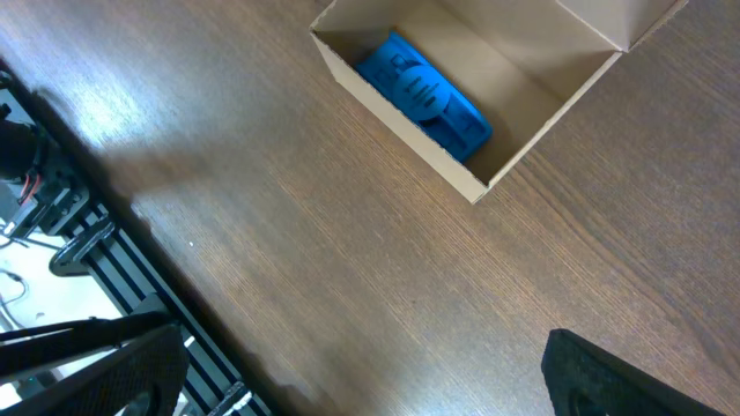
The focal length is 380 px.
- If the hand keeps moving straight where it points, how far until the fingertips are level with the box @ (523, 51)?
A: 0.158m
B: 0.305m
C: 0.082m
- B: 0.305m
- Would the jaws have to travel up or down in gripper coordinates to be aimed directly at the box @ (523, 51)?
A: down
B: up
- B: up
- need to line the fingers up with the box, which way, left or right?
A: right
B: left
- A: right
